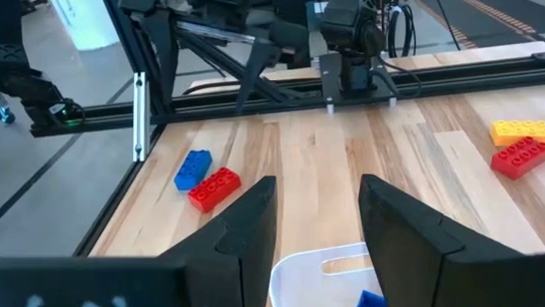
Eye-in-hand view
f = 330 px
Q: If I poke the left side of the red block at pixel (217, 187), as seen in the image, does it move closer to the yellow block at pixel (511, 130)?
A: Yes
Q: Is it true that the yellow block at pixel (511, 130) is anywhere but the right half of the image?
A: No
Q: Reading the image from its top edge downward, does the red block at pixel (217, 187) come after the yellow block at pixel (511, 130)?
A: Yes
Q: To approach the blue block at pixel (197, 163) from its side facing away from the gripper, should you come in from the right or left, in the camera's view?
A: Left
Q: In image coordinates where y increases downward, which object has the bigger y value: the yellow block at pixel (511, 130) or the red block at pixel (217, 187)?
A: The red block
